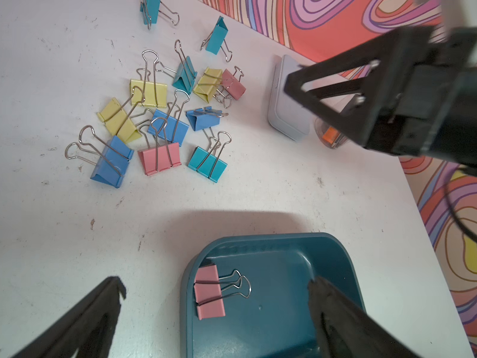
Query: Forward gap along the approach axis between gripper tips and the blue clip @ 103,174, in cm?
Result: 14.0 cm
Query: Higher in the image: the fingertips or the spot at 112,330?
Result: The fingertips
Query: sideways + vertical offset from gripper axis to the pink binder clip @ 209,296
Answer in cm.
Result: Left 0.4 cm / down 12.5 cm
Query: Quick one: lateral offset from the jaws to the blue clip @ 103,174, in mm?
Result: Left 123 mm
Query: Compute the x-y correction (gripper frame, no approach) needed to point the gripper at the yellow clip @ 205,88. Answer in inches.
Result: Left 0.5 in / up 2.3 in
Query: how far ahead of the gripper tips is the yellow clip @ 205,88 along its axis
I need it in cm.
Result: 30.1 cm
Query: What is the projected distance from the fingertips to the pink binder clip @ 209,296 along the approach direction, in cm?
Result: 8.0 cm
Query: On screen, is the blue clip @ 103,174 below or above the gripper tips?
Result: Above
